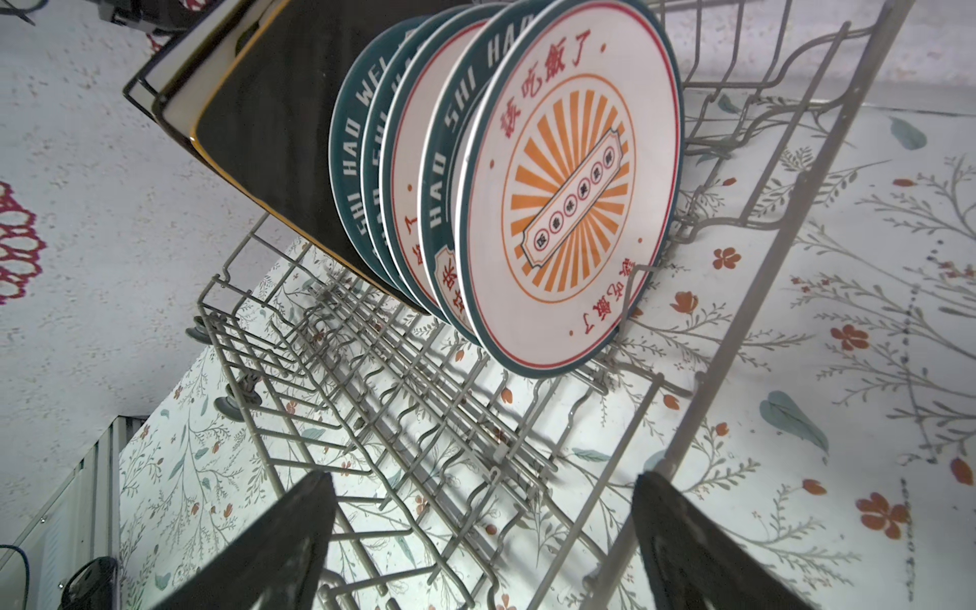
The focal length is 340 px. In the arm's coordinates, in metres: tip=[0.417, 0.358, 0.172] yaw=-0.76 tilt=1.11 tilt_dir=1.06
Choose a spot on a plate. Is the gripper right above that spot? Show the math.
Plate: pixel (571, 174)
Spot straight below the gripper: (589, 515)
Offset right in the image: about 0.038 m, after correcting for the viewing angle (in raw pixels, the point is left of the landing spot)
Offset up in the image: about 0.138 m
Image right, in the arm's axes = (cos(yaw), sin(yaw)) = (cos(-0.76), sin(-0.76)) = (0.725, -0.689)
Image up, in the arm's axes = (-sin(yaw), cos(yaw)) = (0.689, 0.725)
Move = offset right * image right + offset up * image up = 0.038 * (0.725, -0.689) + 0.138 * (0.689, 0.725) = (0.123, 0.074) m
Goal = tip + move = (0.417, 0.358) + (0.123, 0.074) = (0.540, 0.432) m
Length of the move = sqrt(0.123^2 + 0.074^2) = 0.144 m
Lined up (within 0.02 m)? 0.144 >= 0.02, so no
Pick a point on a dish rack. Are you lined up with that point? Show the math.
Dish rack: pixel (357, 399)
Spot straight below the gripper: (589, 515)
Offset right in the image: about -0.196 m
Offset up in the image: about 0.092 m
Image right, in the arm's axes = (cos(yaw), sin(yaw)) = (cos(-0.76), sin(-0.76)) = (0.725, -0.689)
Image up, in the arm's axes = (-sin(yaw), cos(yaw)) = (0.689, 0.725)
Move = offset right * image right + offset up * image up = -0.196 * (0.725, -0.689) + 0.092 * (0.689, 0.725) = (-0.079, 0.202) m
Goal = tip + move = (0.417, 0.358) + (-0.079, 0.202) = (0.338, 0.560) m
Length of the move = sqrt((-0.079)^2 + 0.202^2) = 0.217 m
Lined up (within 0.02 m)? 0.217 >= 0.02, so no
